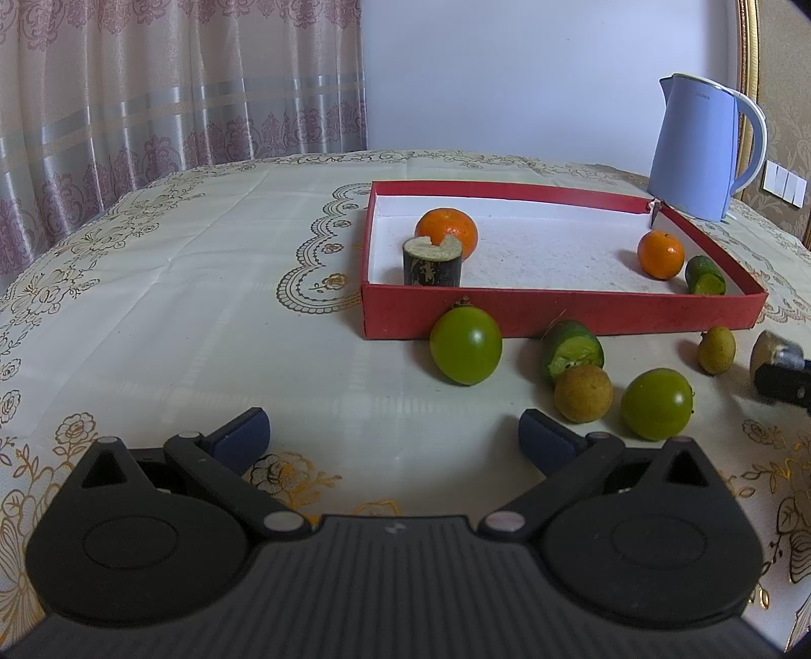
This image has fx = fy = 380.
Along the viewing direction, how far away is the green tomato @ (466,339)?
About 15.9 cm from the camera.

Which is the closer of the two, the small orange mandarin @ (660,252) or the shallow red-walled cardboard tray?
The shallow red-walled cardboard tray, by the look of it.

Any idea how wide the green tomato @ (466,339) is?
I'd say 3.4 cm.

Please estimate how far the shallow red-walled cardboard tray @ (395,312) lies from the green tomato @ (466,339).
My estimate is 4.2 cm.

